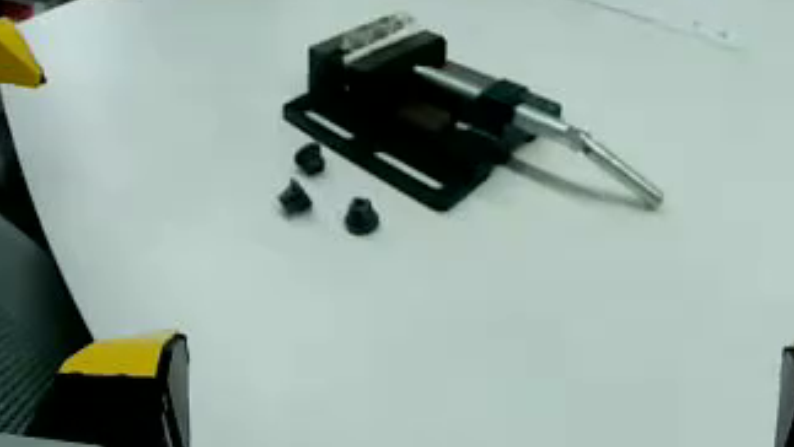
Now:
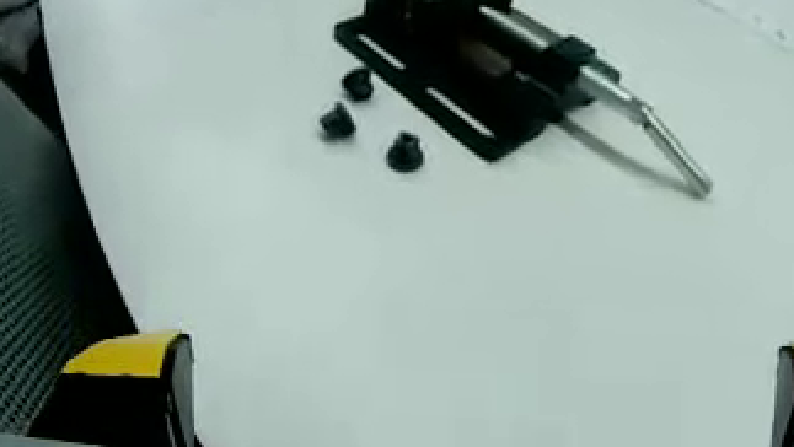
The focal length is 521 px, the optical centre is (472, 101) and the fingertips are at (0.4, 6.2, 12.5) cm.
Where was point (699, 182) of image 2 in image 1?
[650, 196]
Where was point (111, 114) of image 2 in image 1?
[87, 216]
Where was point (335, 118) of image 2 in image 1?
[291, 194]
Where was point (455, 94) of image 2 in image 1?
[402, 153]
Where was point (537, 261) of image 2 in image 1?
[498, 298]
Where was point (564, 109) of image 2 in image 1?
[508, 149]
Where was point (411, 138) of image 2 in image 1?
[364, 202]
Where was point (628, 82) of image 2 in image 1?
[566, 113]
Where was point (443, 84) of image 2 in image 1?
[389, 146]
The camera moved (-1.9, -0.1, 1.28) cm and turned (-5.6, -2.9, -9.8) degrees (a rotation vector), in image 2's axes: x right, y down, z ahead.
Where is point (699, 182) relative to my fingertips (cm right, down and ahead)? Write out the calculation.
Same point in image 1: (650, 196)
Lens distortion: too large to triangulate
Depth ≈ 27.1 cm
Right of the camera ≈ 12.7 cm
Down from the camera ≈ 4.6 cm
Offset = (right, down, depth) - fingertips = (12.7, 4.6, 27.1) - (0.4, 6.2, 12.5) = (12.3, -1.6, 14.6) cm
If I closed now, would that point be between the fingertips? no
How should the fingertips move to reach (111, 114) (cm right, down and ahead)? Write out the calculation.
Same point in image 1: (87, 216)
Lens distortion: too large to triangulate
Depth ≈ 24.2 cm
Right of the camera ≈ -20.3 cm
Down from the camera ≈ 0.7 cm
Offset = (right, down, depth) - fingertips = (-20.3, 0.7, 24.2) - (0.4, 6.2, 12.5) = (-20.7, -5.5, 11.7) cm
If I closed now, would that point be between the fingertips? no
